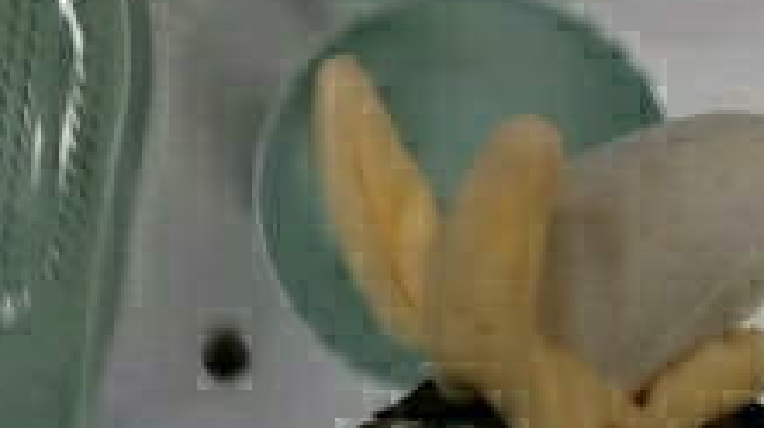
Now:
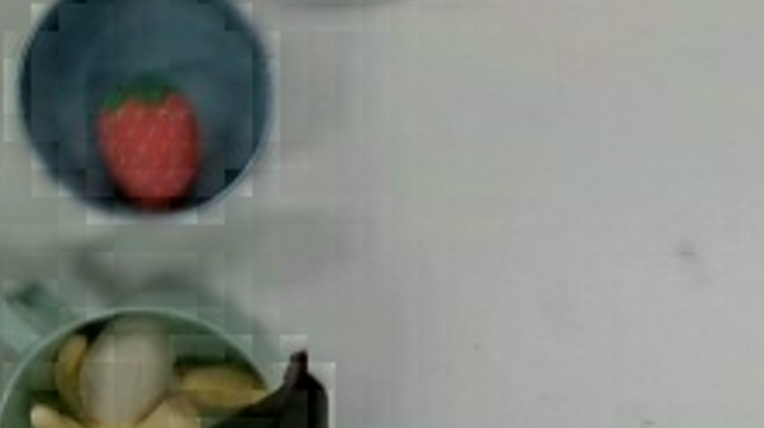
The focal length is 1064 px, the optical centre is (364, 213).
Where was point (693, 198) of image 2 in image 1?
out of view
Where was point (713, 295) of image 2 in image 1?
out of view
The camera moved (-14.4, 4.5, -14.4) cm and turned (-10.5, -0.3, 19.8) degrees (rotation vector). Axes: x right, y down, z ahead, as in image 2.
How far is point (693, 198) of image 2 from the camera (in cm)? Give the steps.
Same point in image 1: out of view, so can't triangulate
Estimated depth ≈ 49.2 cm
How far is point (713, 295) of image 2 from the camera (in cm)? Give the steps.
Same point in image 1: out of view, so can't triangulate
Estimated depth ≈ 49.1 cm
